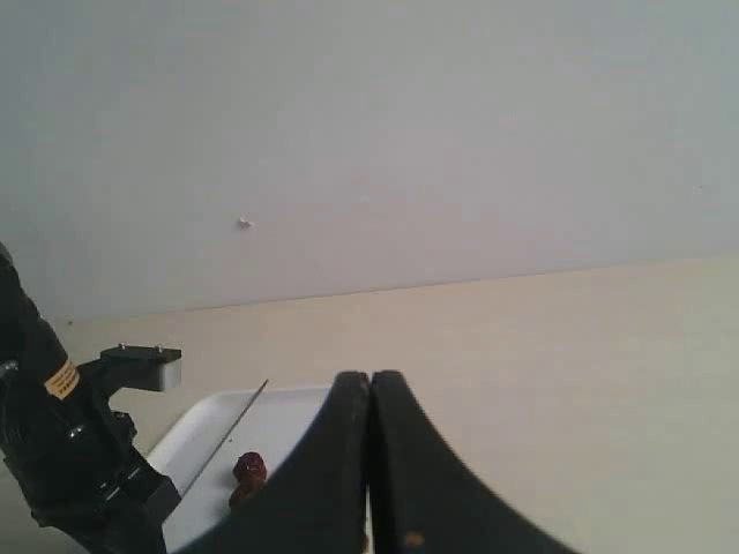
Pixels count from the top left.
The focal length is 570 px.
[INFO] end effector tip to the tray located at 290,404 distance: 0.434 m
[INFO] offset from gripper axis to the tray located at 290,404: left by 0.068 m and down by 0.246 m
